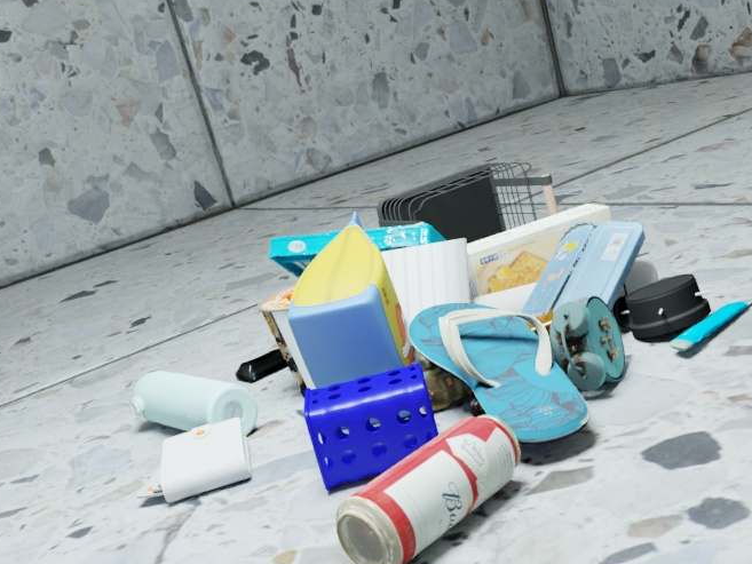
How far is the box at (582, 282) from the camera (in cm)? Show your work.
Opposite edges: (605, 221), (546, 321)
Physical size across the view ≈ 13.4 cm
Size in the image = √((605 - 546)² + (321 - 221)²) = 116 px
Focal length ≈ 1050 px
Depth = focal length · physical size / size in the image = 1050 · 13.4 / 116 = 121.3 cm
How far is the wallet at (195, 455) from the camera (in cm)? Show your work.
Opposite edges: (138, 493), (249, 458)
Physical size across the view ≈ 12.1 cm
Size in the image = √((249 - 138)² + (493 - 458)²) = 116 px
Depth = focal length · physical size / size in the image = 1050 · 12.1 / 116 = 109.5 cm
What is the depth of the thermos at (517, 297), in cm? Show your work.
Opposite edges: (480, 304), (655, 264)
Physical size across the view ≈ 22.0 cm
Size in the image = √((655 - 480)² + (304 - 264)²) = 180 px
Depth = focal length · physical size / size in the image = 1050 · 22.0 / 180 = 128.3 cm
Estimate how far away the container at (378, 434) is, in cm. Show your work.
Opposite edges: (311, 443), (433, 410)
Physical size across the view ≈ 11.9 cm
Size in the image = √((433 - 311)² + (443 - 410)²) = 126 px
Depth = focal length · physical size / size in the image = 1050 · 11.9 / 126 = 99.2 cm
